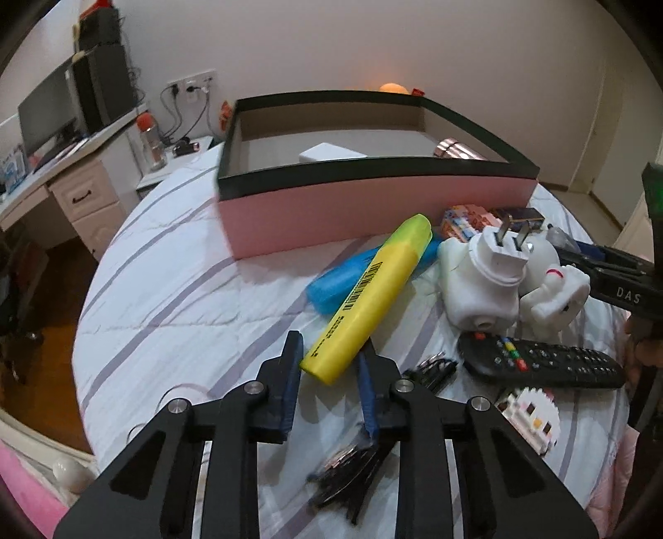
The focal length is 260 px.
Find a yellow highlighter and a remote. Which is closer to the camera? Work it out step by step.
Yellow highlighter: at (392, 264), depth ≈ 11.7 cm
Remote: at (498, 360), depth ≈ 9.4 cm
Comparison: 9.4 < 11.7
Closer to the camera: remote
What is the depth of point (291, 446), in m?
0.091
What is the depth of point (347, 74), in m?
0.968
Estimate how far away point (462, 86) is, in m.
1.051
